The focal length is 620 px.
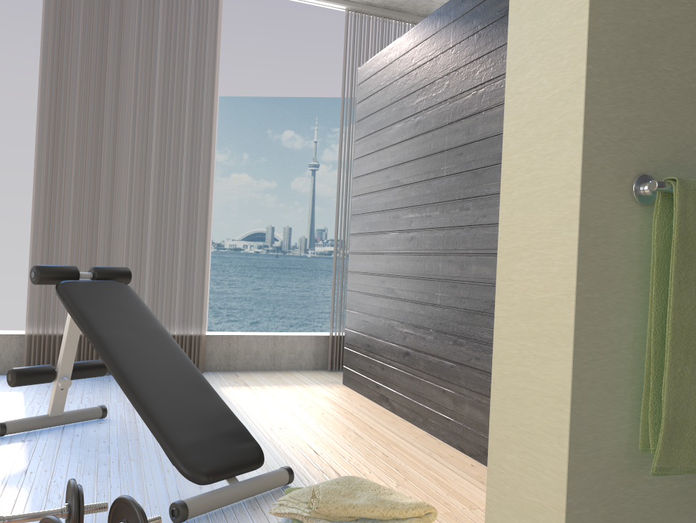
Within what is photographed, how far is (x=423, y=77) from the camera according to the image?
3.30 m

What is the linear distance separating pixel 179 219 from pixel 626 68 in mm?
3721

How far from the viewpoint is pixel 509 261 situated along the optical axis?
105 centimetres

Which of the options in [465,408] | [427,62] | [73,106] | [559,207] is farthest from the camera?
[73,106]

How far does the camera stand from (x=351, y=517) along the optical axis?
162cm

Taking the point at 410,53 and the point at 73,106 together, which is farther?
the point at 73,106

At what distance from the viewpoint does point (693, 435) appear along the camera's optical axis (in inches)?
35.1

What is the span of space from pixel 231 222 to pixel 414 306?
106ft

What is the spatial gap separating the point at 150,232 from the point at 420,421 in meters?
2.22

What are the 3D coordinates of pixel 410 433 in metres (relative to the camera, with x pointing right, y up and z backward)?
(0.31, -0.84, -3.06)

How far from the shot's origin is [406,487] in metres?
2.31

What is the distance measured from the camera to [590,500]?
908 millimetres

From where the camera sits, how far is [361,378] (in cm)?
392

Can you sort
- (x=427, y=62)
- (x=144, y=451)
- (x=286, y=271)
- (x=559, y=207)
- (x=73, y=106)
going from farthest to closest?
(x=286, y=271)
(x=73, y=106)
(x=427, y=62)
(x=144, y=451)
(x=559, y=207)

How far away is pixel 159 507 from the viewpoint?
79.9 inches

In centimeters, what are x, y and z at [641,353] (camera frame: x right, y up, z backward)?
(44, -14, -94)

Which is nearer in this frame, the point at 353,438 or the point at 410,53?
the point at 353,438

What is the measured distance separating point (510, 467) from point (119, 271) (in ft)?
7.44

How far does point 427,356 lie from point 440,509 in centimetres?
107

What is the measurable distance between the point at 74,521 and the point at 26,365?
2.61 metres

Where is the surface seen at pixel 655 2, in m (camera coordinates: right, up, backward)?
(0.47, 0.39, -0.94)

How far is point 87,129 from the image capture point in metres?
4.05

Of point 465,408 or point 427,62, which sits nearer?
point 465,408
